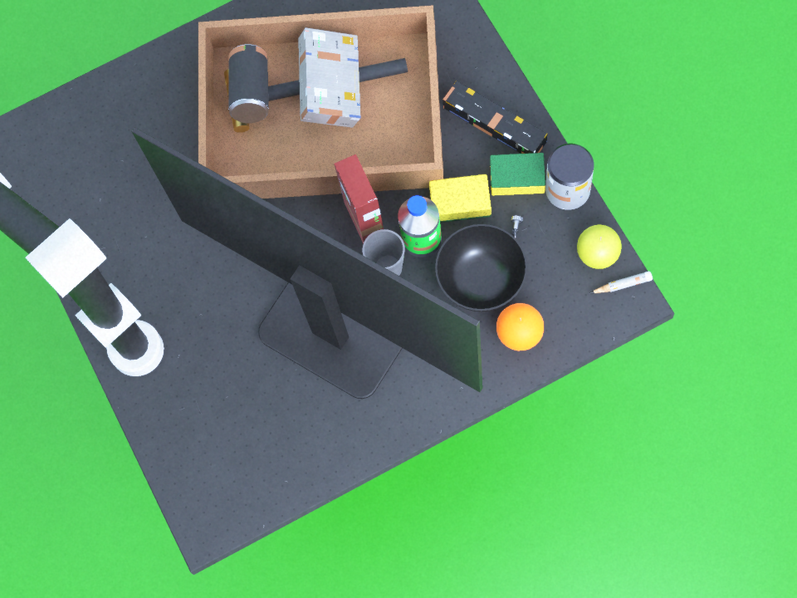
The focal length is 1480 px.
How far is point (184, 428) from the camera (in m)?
2.376
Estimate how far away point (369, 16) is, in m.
2.502
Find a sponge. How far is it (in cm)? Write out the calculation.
Location: (517, 174)
Edges: (491, 175), (544, 172)
Size in the image = √((544 − 491)² + (175 − 172)²) = 53 px
Actual size ≈ 8.7 cm
Depth = focal length × actual size ÷ size in the image = 1480 × 8.7 ÷ 53 = 242.9 cm
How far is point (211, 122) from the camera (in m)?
2.515
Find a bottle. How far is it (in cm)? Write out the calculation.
Location: (420, 226)
Edges: (400, 229), (439, 224)
Size in the image = √((439 − 400)² + (229 − 224)²) = 39 px
Actual size ≈ 6.3 cm
Depth = focal length × actual size ÷ size in the image = 1480 × 6.3 ÷ 39 = 239.1 cm
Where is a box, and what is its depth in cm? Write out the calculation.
Location: (494, 120)
Edges: (447, 93), (541, 147)
Size in the image = √((541 − 447)² + (147 − 93)²) = 108 px
Actual size ≈ 18.6 cm
Depth = focal length × actual size ÷ size in the image = 1480 × 18.6 ÷ 108 = 254.9 cm
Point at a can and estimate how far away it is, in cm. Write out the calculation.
Location: (248, 83)
Edges: (248, 44), (249, 122)
Size in the image = √((249 − 248)² + (122 − 44)²) = 78 px
Actual size ≈ 13.3 cm
Depth = focal length × actual size ÷ size in the image = 1480 × 13.3 ÷ 78 = 252.4 cm
